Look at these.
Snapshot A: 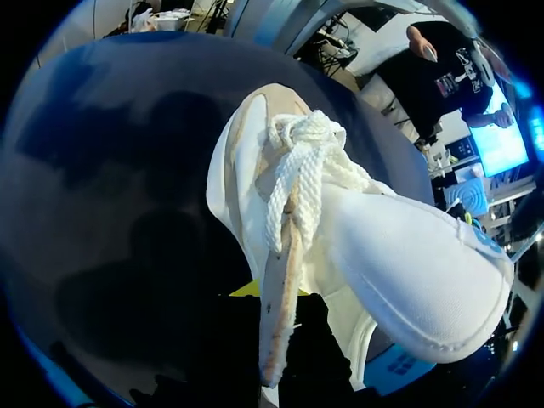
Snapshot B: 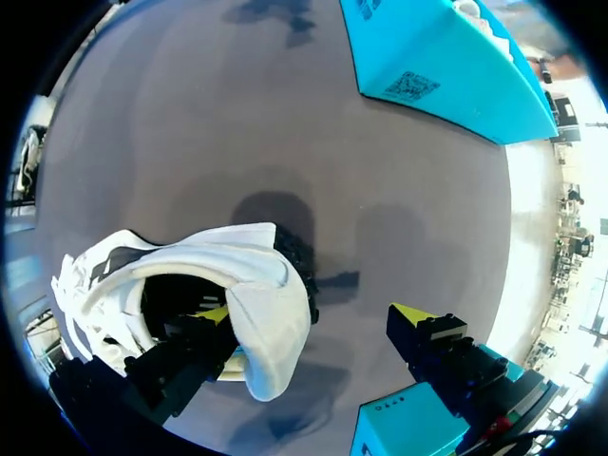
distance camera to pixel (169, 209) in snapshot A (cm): 16
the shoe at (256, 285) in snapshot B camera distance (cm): 8
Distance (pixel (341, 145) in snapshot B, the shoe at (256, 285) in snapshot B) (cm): 14
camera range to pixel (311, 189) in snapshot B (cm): 17
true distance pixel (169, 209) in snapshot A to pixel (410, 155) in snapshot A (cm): 69
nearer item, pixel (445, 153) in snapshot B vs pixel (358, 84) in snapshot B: pixel (358, 84) in snapshot B
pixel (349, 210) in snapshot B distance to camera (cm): 18
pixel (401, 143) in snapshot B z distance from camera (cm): 18
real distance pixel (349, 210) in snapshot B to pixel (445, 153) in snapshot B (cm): 15
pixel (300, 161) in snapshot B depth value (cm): 16
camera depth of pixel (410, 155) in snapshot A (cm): 46
